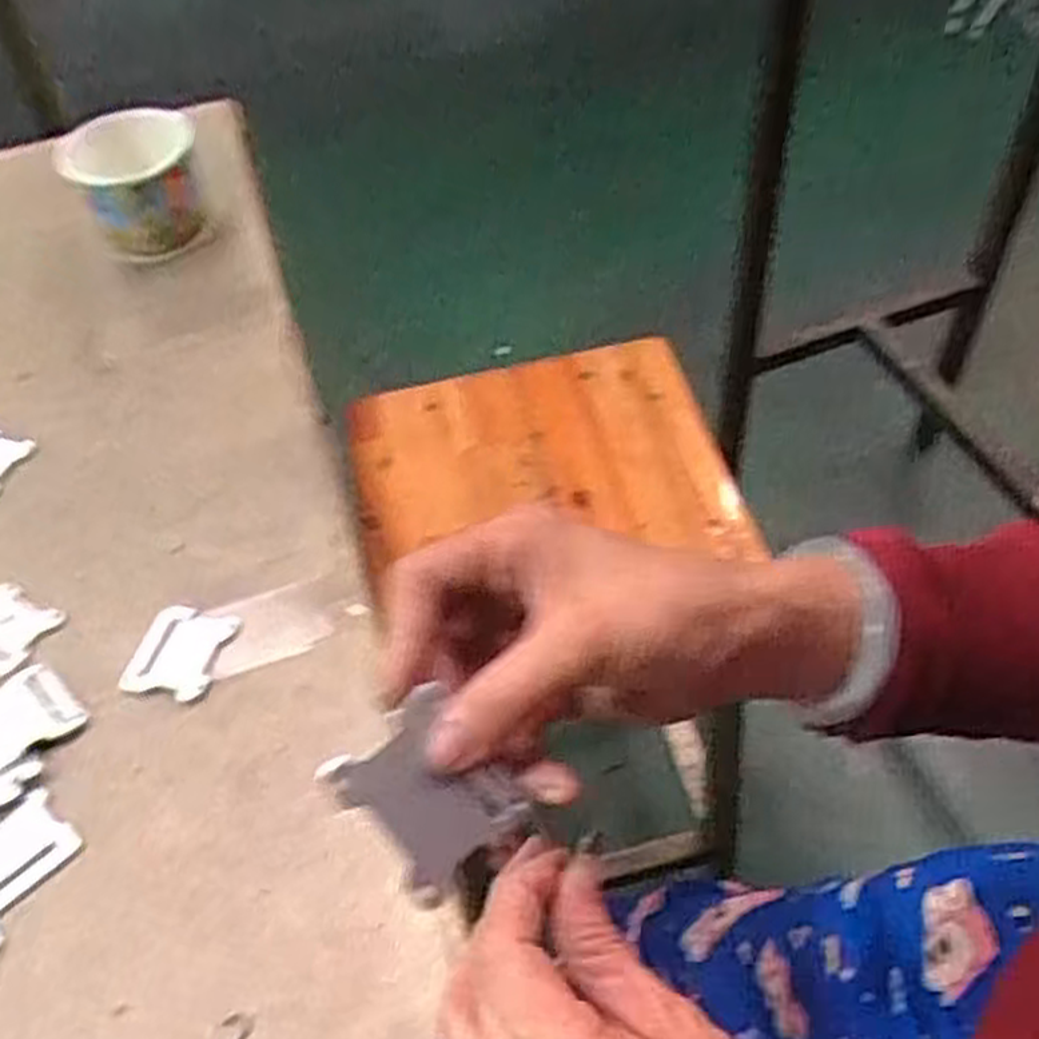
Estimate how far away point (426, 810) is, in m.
0.29
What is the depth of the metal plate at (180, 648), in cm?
54.5
